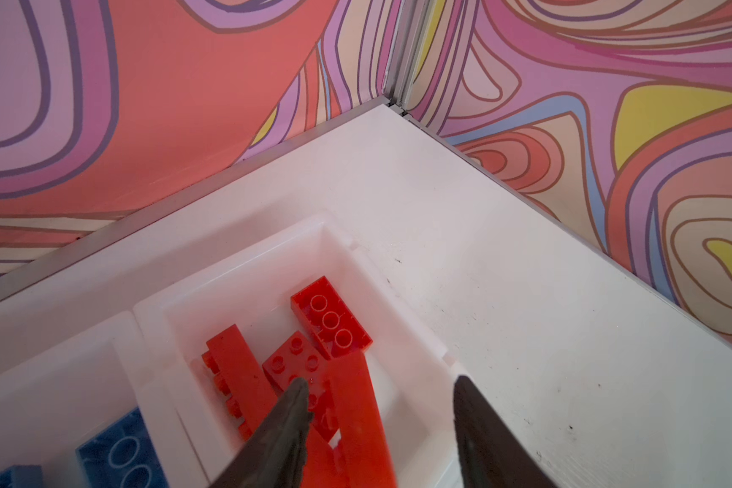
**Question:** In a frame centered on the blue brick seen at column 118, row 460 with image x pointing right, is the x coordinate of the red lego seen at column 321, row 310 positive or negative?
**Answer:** Positive

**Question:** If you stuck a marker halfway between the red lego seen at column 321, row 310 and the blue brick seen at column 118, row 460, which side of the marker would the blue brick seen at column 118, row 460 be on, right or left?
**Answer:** Left

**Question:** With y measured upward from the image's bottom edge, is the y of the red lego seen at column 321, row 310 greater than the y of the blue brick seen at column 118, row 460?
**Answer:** Yes

